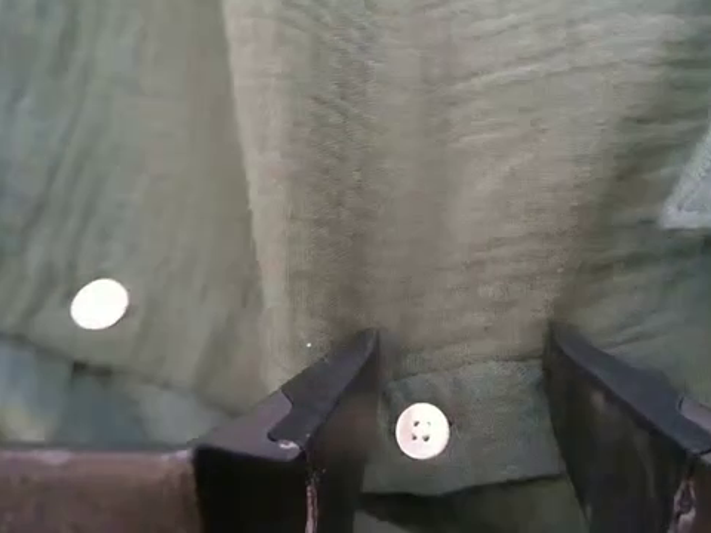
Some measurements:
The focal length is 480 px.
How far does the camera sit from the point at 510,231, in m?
0.097
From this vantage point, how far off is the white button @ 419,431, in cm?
9.7
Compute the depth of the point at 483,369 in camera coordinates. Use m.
0.098
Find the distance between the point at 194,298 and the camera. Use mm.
105
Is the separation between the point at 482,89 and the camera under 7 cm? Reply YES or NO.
NO
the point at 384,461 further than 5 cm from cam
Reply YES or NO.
YES
